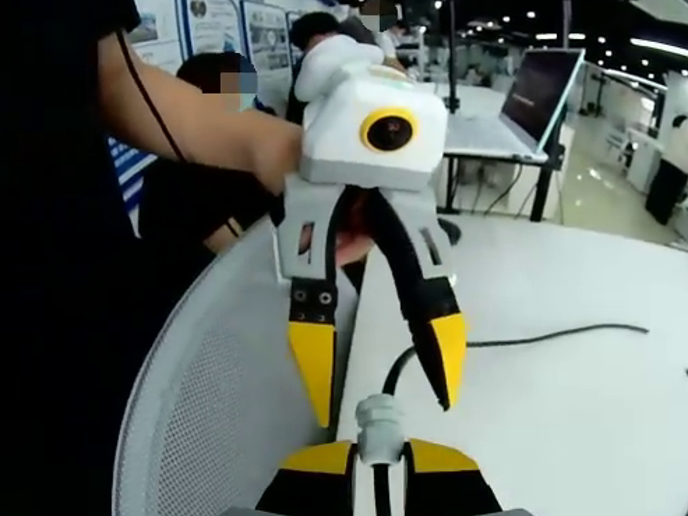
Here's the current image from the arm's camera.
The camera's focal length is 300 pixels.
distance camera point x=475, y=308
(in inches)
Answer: 14.8 inches
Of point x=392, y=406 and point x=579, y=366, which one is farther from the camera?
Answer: point x=579, y=366
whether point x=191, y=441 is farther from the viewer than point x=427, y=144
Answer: yes
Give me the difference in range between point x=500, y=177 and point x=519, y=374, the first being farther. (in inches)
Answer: 72.2 inches
